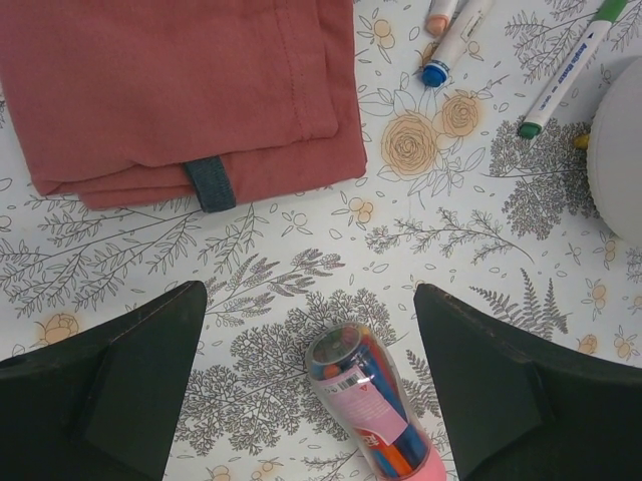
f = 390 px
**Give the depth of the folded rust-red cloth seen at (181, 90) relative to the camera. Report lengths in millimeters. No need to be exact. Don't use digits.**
One hundred eighty-six millimetres

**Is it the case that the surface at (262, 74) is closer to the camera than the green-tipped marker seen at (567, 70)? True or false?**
True

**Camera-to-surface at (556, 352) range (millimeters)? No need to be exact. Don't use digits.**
Eighty-two millimetres

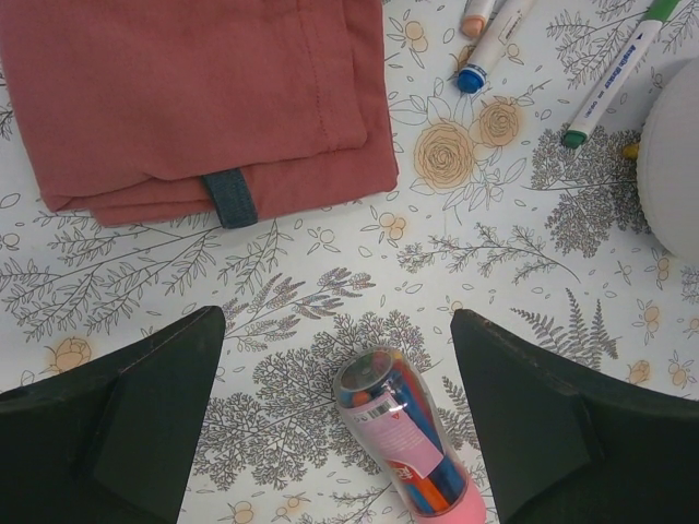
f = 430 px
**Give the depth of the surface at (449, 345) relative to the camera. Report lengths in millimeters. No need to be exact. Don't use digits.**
Two hundred seventy-two millimetres

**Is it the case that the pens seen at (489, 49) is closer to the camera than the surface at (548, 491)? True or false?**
False

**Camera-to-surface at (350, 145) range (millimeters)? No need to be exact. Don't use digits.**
Two hundred twenty-one millimetres

